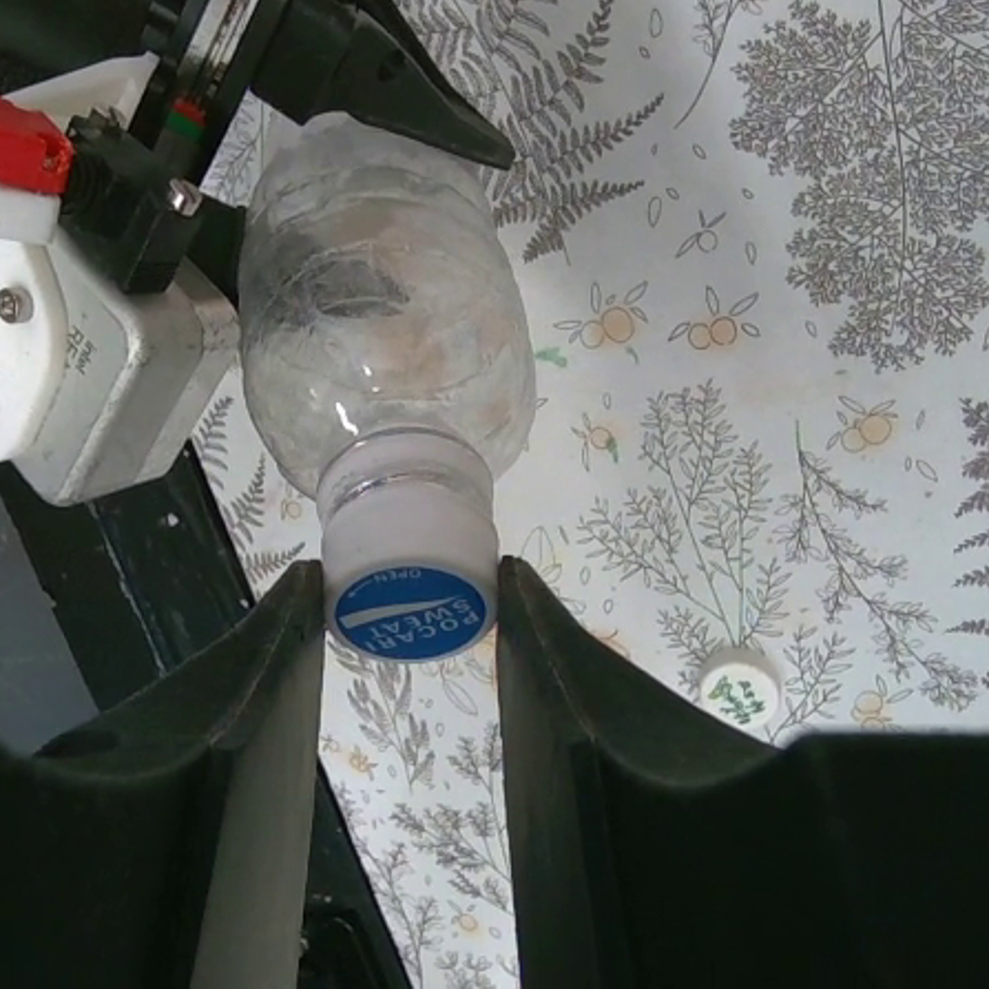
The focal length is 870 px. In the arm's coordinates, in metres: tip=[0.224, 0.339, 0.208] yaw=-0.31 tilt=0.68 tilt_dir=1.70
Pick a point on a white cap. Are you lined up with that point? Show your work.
White cap: pixel (405, 496)
Going straight down, the gripper lands at: (415, 579)
Error right in the image ≈ 0.000 m
Error up in the image ≈ 0.016 m
Image right, in the arm's axes = (cos(yaw), sin(yaw)) = (cos(-0.31), sin(-0.31)) = (0.952, -0.305)
Image up, in the arm's axes = (-sin(yaw), cos(yaw)) = (0.305, 0.952)
Move = error right * image right + error up * image up = 0.000 * (0.952, -0.305) + 0.016 * (0.305, 0.952) = (0.005, 0.015) m
Target = tip + move = (0.224, 0.339) + (0.005, 0.015) = (0.229, 0.354) m
Distance to move = sqrt(0.005^2 + 0.015^2) = 0.016 m
Lined up (within 0.02 m)? 0.016 < 0.02, so yes
